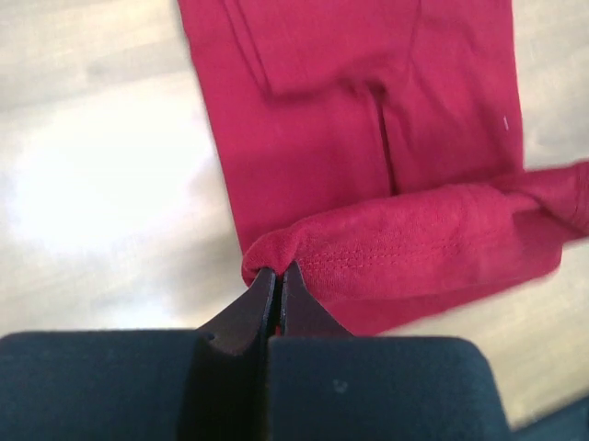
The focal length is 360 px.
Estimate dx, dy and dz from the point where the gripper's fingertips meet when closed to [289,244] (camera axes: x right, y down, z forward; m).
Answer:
(0.003, -0.011, -0.003)

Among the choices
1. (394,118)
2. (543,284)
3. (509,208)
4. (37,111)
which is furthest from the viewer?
(543,284)

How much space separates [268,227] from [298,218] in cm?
2.3

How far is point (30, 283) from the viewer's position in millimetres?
239

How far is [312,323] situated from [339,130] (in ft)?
0.673

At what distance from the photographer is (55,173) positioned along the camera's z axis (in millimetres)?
234

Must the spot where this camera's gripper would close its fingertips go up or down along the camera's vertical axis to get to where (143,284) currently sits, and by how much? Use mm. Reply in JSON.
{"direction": "down", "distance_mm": 23}

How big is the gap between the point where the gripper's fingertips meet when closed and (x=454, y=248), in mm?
79

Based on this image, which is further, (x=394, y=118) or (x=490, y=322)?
(x=490, y=322)

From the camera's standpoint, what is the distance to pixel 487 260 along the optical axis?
167mm

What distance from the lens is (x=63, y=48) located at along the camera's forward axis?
0.225 metres

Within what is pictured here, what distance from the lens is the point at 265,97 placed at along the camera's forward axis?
250mm

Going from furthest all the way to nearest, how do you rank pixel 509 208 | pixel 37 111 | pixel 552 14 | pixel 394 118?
1. pixel 552 14
2. pixel 394 118
3. pixel 37 111
4. pixel 509 208

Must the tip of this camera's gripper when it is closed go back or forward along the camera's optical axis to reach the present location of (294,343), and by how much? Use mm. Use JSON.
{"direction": "back", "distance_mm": 116}

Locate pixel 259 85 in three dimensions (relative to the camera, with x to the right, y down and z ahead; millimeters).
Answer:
(-26, -96, 248)

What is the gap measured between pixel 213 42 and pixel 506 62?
0.753ft

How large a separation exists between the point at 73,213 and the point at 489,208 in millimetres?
249

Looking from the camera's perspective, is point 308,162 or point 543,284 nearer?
point 308,162

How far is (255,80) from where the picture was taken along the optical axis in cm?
24.7

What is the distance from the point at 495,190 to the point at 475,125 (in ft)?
0.471

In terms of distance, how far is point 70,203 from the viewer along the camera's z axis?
9.35 inches

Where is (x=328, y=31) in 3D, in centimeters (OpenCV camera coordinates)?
(2.2, -13.7, 25.3)

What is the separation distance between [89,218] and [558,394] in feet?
1.454

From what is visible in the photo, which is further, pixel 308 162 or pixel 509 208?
pixel 308 162

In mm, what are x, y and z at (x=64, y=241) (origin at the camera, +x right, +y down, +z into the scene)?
(-156, 11, 240)

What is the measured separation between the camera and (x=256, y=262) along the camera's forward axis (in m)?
0.142

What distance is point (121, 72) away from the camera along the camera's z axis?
234 millimetres
